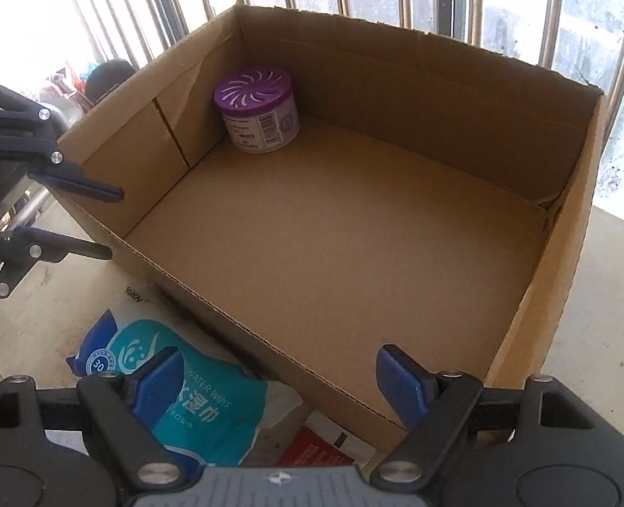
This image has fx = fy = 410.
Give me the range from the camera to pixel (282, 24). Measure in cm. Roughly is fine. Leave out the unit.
31
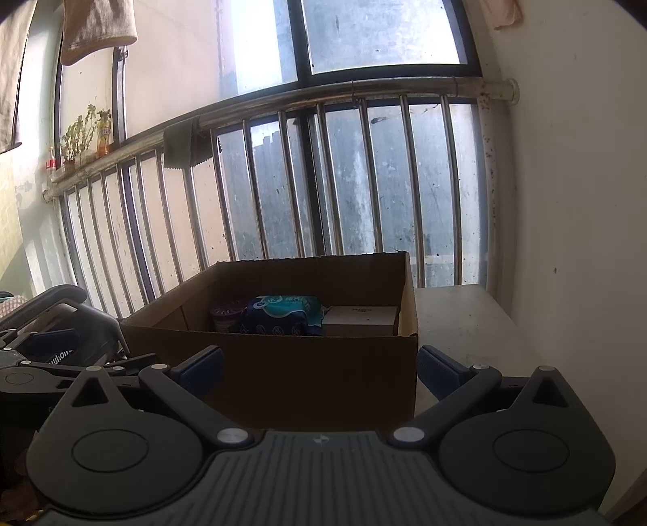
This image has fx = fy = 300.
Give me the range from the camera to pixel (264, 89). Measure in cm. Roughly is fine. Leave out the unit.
86
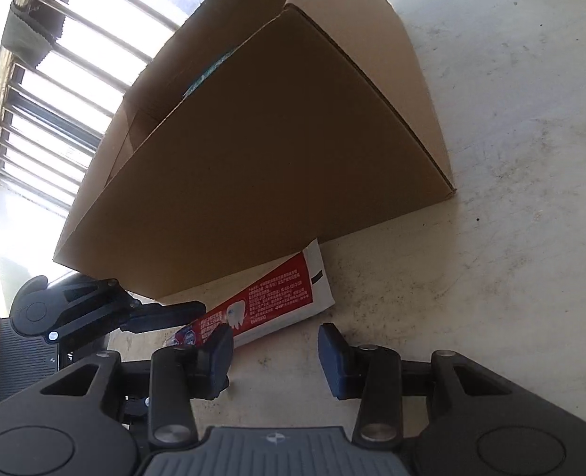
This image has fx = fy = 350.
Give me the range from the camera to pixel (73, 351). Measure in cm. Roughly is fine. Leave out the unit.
22
